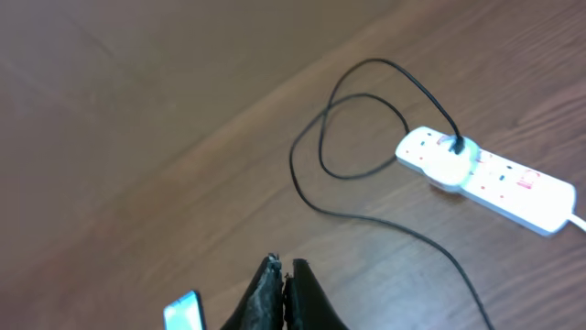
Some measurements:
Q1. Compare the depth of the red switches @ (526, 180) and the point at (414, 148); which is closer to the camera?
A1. The red switches @ (526, 180) is nearer the lens.

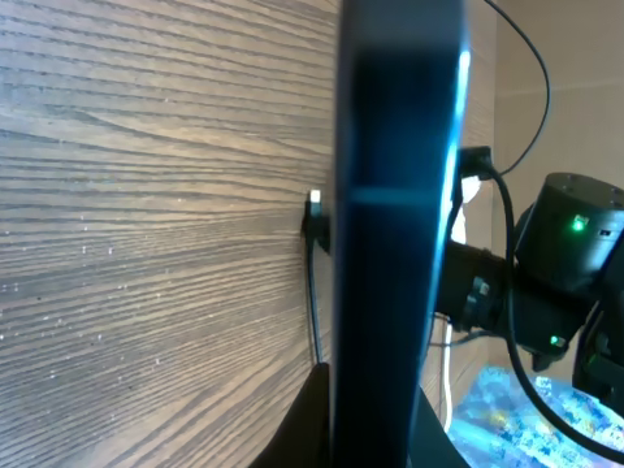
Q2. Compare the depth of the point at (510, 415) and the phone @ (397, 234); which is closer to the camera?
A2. The phone @ (397, 234) is nearer the lens.

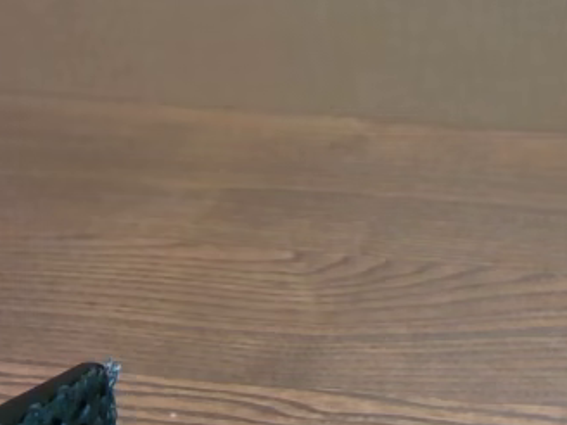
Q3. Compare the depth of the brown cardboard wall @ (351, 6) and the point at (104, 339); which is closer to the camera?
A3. The point at (104, 339) is nearer the lens.

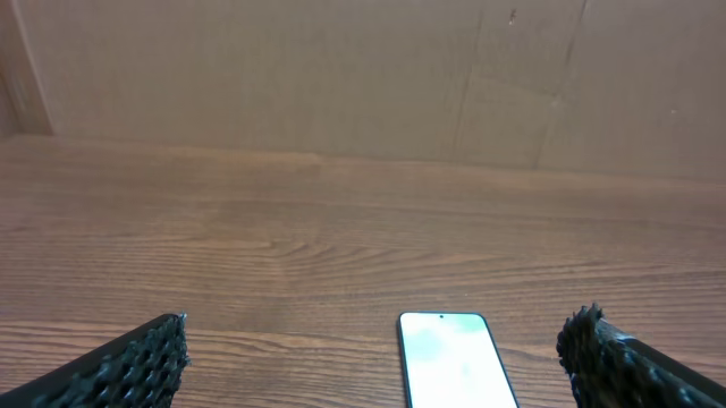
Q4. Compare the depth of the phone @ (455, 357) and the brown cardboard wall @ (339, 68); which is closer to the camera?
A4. The phone is nearer the lens.

